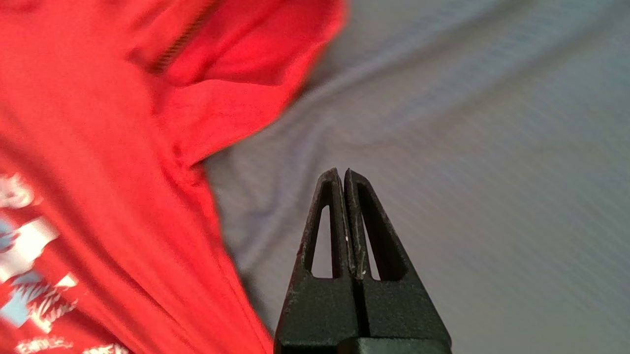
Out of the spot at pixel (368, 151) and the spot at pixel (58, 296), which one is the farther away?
spot at pixel (58, 296)
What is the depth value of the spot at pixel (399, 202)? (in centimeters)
22.2
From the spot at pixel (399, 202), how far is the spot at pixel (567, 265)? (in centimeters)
11.7
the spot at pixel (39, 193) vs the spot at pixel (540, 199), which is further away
spot at pixel (39, 193)
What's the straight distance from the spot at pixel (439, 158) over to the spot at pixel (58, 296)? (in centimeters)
32.1
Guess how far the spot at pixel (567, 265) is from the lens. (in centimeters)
20.8
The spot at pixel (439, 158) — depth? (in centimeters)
21.3
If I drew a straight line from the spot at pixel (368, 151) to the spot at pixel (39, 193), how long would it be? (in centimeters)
25.8
